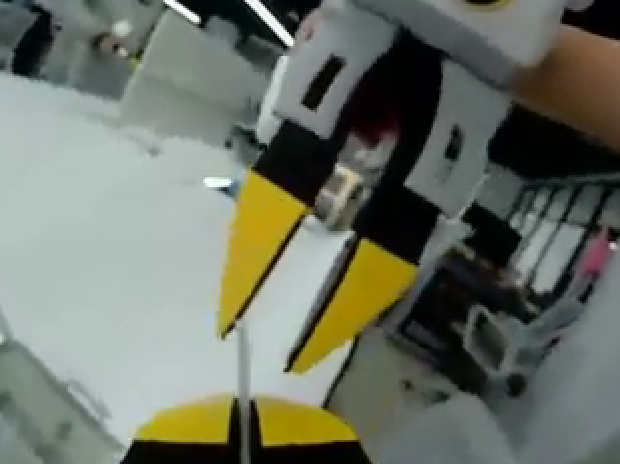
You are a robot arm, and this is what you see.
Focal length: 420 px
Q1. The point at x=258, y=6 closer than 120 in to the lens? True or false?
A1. false

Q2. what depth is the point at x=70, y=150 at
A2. 28.3 in

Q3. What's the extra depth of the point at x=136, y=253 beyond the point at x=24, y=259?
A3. 6.2 in

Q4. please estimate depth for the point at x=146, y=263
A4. 20.1 in

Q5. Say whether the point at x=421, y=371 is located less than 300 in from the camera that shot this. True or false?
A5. true

